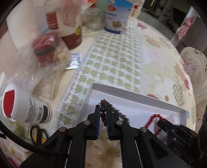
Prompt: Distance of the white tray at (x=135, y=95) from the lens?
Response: 6.2 inches, roughly.

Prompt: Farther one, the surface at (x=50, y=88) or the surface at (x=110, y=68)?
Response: The surface at (x=110, y=68) lies farther out.

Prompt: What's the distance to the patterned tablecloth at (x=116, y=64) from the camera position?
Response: The patterned tablecloth at (x=116, y=64) sits about 8.4 inches away.

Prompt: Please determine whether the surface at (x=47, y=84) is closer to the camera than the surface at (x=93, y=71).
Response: Yes

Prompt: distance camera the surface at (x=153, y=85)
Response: Approximately 8.2 inches.

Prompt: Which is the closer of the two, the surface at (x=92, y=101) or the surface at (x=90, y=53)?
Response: Should be the surface at (x=92, y=101).

